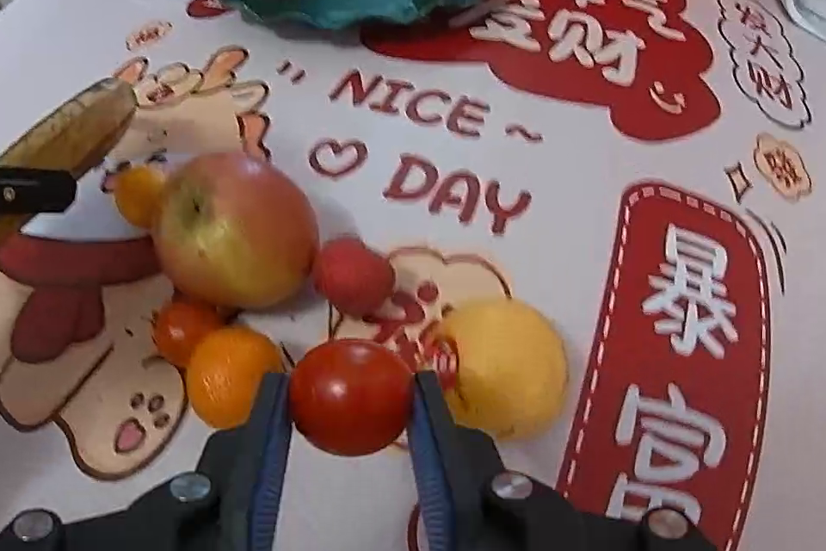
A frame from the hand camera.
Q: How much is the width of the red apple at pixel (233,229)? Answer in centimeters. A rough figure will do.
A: Around 7 cm.
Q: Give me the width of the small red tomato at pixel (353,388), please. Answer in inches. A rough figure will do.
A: Around 1 in.
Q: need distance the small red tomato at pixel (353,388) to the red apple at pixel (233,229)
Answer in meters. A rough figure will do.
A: Around 0.10 m.
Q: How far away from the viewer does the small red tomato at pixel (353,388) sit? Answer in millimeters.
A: Around 108 mm.
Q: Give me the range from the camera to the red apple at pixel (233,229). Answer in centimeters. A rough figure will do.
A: Around 19 cm.
